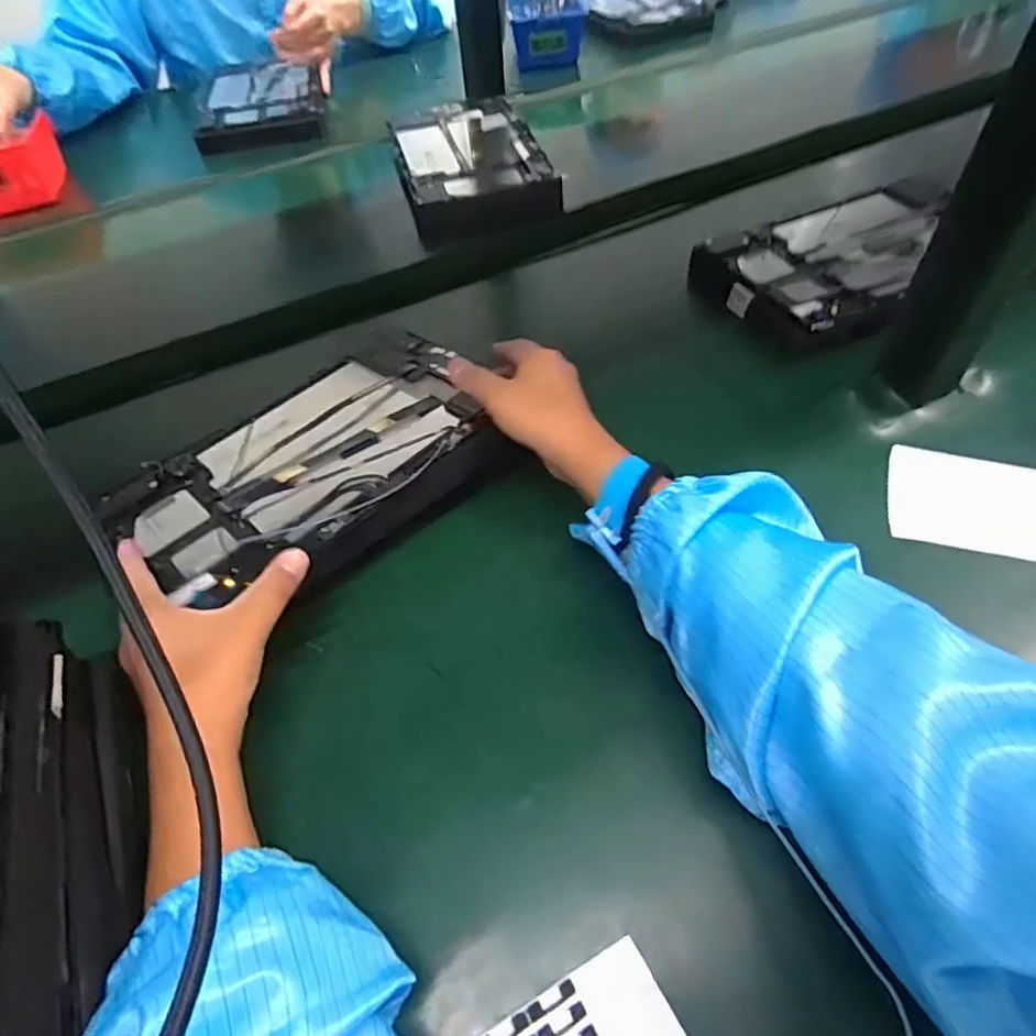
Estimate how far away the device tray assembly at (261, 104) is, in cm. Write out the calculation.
Endpoints: (195, 128), (327, 108)
Physical size ≈ 17.6 cm
Size in pixels = √((327 − 195)² + (128 − 108)²) = 134 px
Focal length ≈ 640 px
Distance = focal length × physical size / size in pixels = 640 × 17.6 / 134 = 84.1 cm
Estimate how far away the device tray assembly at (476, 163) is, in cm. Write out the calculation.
Endpoints: (401, 186), (546, 154)
Physical size ≈ 16.6 cm
Size in pixels = √((546 − 401)² + (186 − 154)²) = 148 px
Distance = focal length × physical size / size in pixels = 640 × 16.6 / 148 = 71.8 cm
